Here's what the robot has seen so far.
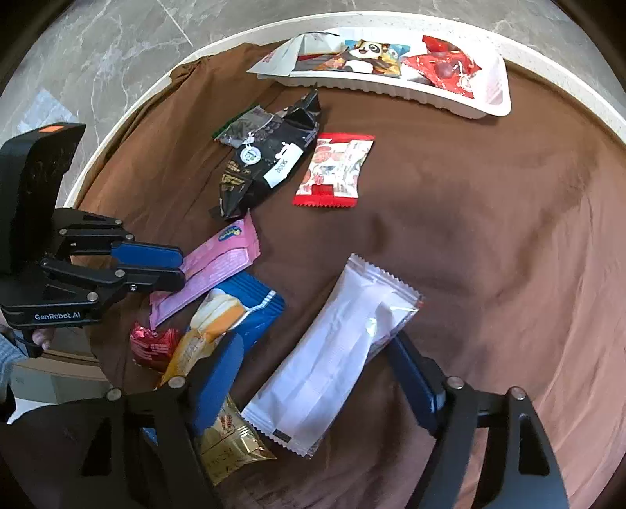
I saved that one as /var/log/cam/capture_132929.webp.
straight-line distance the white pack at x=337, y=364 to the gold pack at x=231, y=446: 87 mm
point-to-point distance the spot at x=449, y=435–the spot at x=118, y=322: 284 mm
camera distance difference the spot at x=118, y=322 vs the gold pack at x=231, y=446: 79 mm
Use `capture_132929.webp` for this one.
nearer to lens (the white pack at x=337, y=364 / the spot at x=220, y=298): the white pack at x=337, y=364
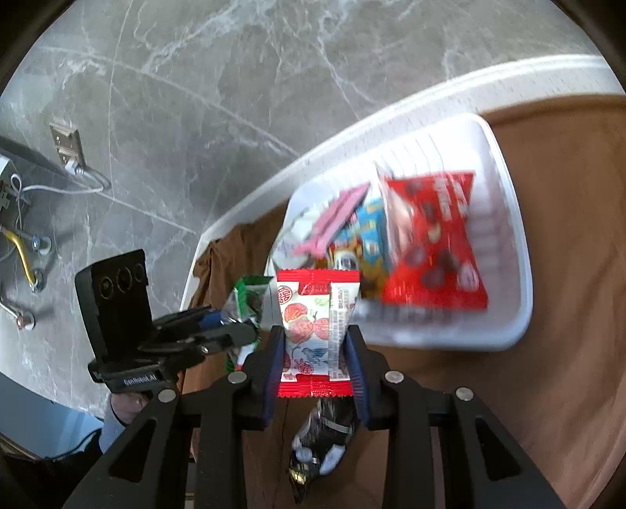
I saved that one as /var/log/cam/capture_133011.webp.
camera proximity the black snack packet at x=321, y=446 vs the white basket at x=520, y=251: the white basket
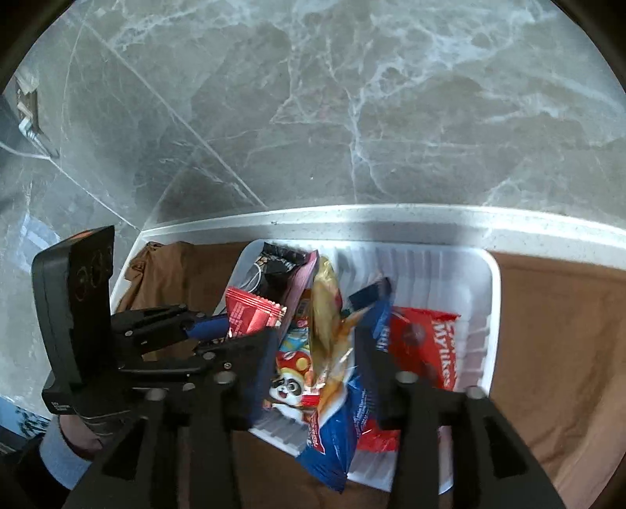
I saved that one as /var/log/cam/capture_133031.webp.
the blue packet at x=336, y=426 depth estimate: 113 mm
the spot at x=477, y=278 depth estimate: 155 mm
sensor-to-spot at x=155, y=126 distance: 157 mm
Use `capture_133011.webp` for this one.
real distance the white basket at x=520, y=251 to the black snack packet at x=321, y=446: 216 mm
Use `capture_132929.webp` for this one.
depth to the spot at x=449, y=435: 48 mm
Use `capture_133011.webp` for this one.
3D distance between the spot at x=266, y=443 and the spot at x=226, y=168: 396 mm
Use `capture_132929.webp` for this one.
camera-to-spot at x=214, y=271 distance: 156 mm
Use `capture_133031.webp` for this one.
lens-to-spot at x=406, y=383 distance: 74 mm
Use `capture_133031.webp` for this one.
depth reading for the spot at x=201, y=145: 174 mm
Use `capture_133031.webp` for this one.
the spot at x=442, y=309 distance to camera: 176 mm
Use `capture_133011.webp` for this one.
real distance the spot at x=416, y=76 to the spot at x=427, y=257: 163 mm
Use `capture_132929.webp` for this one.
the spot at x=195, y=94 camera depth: 317 mm
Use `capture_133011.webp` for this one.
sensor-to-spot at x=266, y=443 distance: 253 mm
